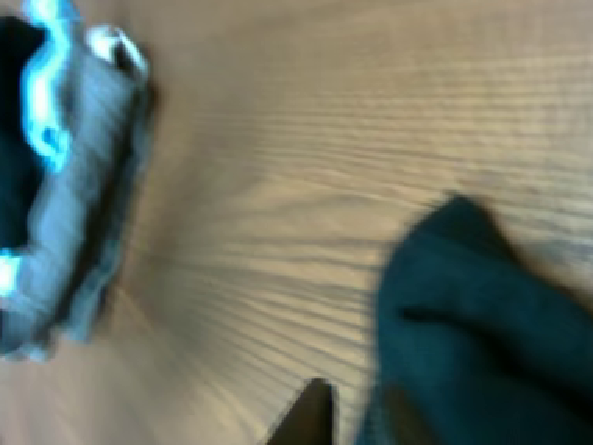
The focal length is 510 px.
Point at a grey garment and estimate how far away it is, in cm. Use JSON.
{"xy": [71, 259], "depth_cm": 41.4}
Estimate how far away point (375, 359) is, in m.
0.192
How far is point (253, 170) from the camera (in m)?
0.286
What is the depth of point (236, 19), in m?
0.324
